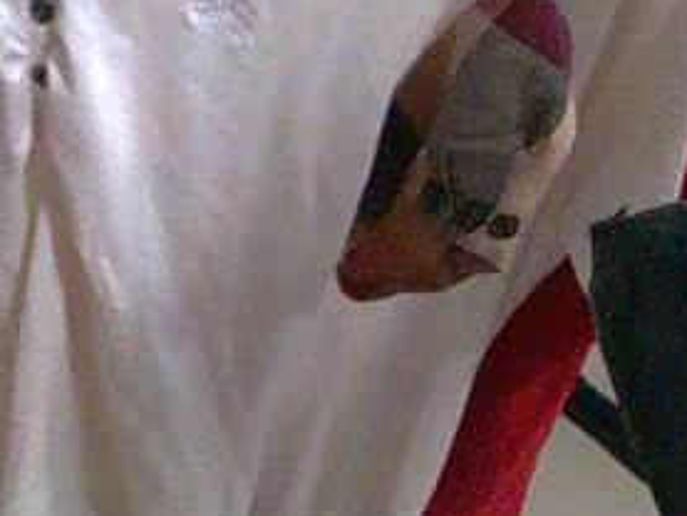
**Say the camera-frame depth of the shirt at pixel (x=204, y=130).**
41.9 centimeters.

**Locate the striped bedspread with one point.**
No striped bedspread visible.

